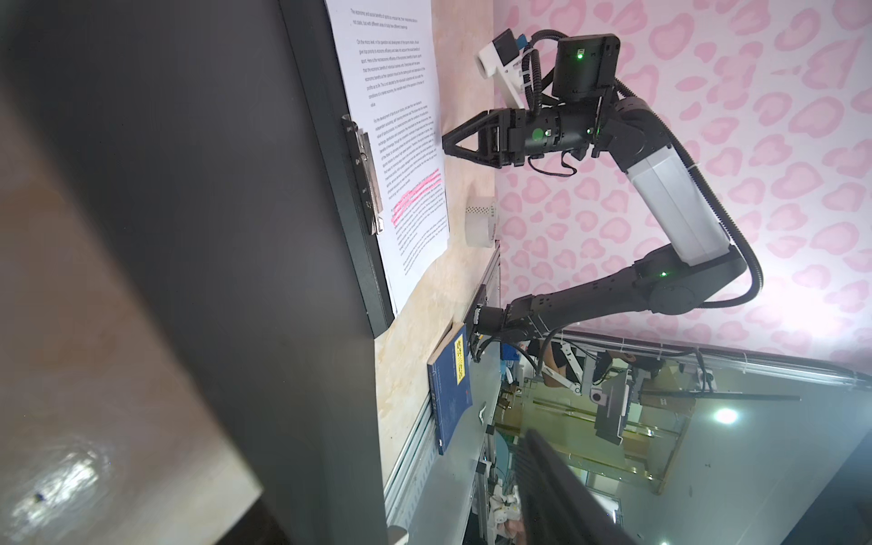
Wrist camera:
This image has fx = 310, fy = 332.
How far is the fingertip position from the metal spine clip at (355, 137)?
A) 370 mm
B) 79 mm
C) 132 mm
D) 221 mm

D

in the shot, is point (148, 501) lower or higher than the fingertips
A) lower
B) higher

A

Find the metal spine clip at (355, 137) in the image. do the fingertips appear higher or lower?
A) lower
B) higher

A

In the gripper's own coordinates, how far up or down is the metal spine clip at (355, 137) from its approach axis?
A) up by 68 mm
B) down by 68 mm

A

